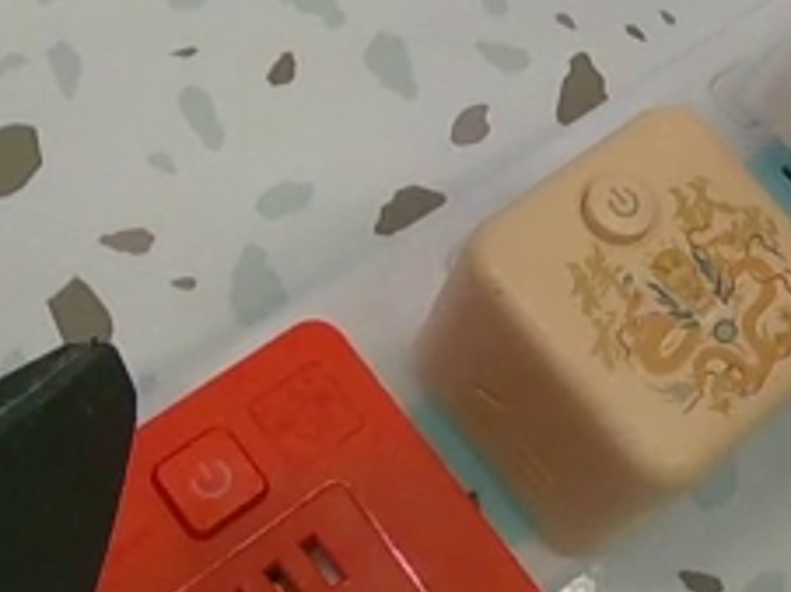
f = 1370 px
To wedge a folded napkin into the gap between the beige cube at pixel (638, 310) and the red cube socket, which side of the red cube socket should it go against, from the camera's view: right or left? Right
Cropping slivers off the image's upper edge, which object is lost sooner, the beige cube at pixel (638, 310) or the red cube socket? The beige cube
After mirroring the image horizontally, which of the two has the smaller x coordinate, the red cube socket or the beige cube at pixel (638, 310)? The beige cube
